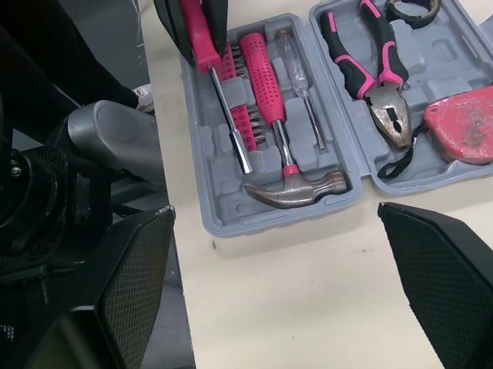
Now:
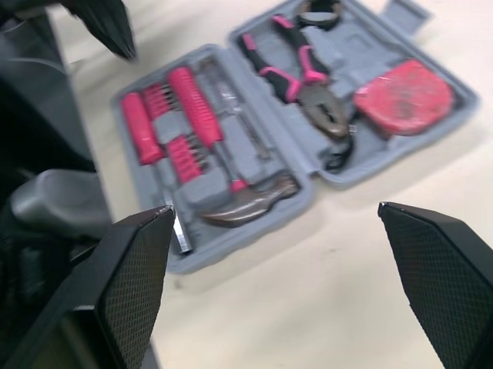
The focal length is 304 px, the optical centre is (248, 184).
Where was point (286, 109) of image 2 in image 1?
[354, 105]
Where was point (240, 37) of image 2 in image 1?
[324, 14]
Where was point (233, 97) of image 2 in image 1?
[303, 78]
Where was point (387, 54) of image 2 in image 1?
[472, 71]
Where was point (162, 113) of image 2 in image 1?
[230, 77]
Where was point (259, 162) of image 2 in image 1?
[315, 152]
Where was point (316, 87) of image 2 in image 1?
[389, 89]
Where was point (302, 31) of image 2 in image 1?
[391, 23]
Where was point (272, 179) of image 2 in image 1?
[324, 172]
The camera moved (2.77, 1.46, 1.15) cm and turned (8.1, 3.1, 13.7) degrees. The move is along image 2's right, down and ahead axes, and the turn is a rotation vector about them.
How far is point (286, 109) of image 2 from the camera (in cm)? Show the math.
In image 1: (354, 105)
Lens distortion: small
Corrected for the turn = (354, 105) rotated by (-8.1, -3.1, -13.7) degrees = (317, 130)
Disparity in x = 317 - 286 = 31 px
Pixels from centre = 317 - 248 = 69 px
Depth = (focal length * move right - pixels from centre * move ahead) / disparity = (304 * 2.77 - 69 * 1.15) / 31 = (842.08 - 79.35) / 31 = 762.73 / 31 = 24.6 cm
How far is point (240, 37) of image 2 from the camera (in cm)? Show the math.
In image 1: (324, 14)
Lens distortion: small
Corrected for the turn = (324, 14) rotated by (-8.1, -3.1, -13.7) degrees = (268, 57)
Disparity in x = 268 - 240 = 28 px
Pixels from centre = 268 - 248 = 20 px
Depth = (focal length * move right - pixels from centre * move ahead) / disparity = (304 * 2.77 - 20 * 1.15) / 28 = (842.08 - 23) / 28 = 819.08 / 28 = 29.3 cm
